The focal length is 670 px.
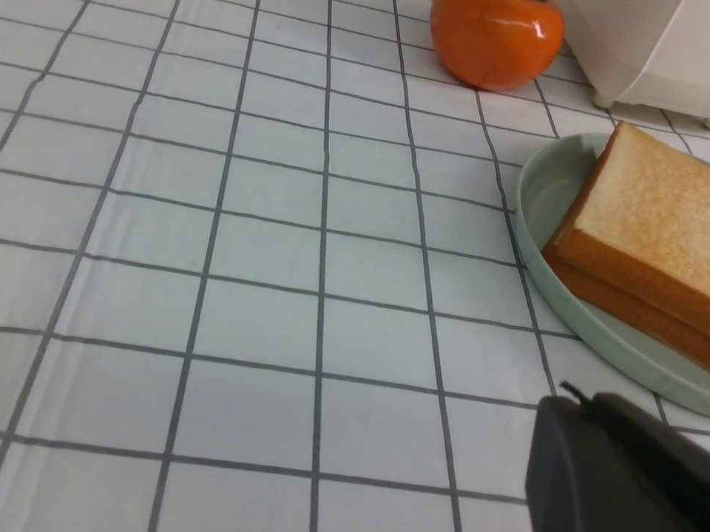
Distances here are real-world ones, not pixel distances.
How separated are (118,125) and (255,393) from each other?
158 mm

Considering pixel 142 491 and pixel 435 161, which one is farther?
pixel 435 161

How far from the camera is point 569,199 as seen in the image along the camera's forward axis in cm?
36.6

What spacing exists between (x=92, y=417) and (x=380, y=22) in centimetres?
35.4

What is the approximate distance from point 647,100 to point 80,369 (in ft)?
1.248

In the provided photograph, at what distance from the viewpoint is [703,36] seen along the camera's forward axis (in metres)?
0.404

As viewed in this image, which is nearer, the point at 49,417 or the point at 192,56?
the point at 49,417

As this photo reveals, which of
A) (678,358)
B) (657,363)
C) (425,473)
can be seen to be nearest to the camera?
(425,473)

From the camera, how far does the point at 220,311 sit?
0.253 meters

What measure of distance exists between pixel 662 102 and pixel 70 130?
35.6 cm

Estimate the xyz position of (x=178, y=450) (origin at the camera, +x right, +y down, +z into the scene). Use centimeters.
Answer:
(-5.6, 5.9, 20.9)

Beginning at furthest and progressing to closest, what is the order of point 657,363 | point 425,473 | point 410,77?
1. point 410,77
2. point 657,363
3. point 425,473

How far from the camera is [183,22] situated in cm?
39.6

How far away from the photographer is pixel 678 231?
31.2 centimetres

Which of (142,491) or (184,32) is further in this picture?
(184,32)

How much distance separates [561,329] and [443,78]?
205mm

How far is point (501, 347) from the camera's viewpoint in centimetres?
28.1

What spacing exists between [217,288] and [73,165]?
0.293 feet

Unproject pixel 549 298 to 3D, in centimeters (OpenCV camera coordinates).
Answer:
(8.7, 1.5, 30.5)

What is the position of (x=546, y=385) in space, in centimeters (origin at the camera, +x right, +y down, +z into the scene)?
(7.7, 4.8, 27.3)

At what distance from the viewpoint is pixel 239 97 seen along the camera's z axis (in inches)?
14.06

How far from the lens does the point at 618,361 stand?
0.285 m

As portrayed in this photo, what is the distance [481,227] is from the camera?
13.22 inches
